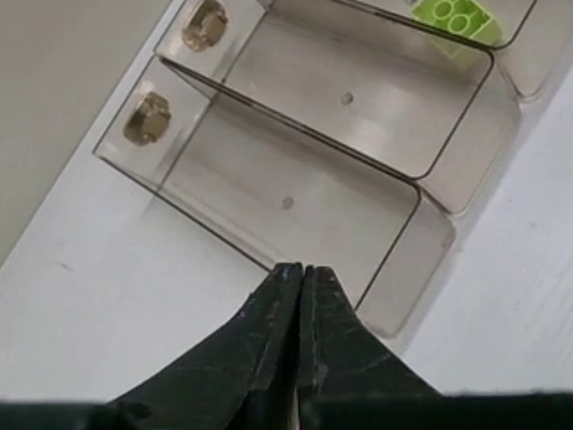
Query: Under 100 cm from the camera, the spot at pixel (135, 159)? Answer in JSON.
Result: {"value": true}
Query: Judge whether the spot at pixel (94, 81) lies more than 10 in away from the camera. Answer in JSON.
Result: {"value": true}
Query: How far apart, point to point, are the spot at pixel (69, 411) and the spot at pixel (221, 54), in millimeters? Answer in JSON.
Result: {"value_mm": 496}
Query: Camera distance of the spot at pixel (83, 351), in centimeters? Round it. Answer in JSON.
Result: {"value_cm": 51}
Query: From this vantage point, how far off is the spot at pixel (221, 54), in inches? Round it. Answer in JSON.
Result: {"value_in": 20}
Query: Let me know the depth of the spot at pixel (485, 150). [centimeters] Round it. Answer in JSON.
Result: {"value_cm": 39}
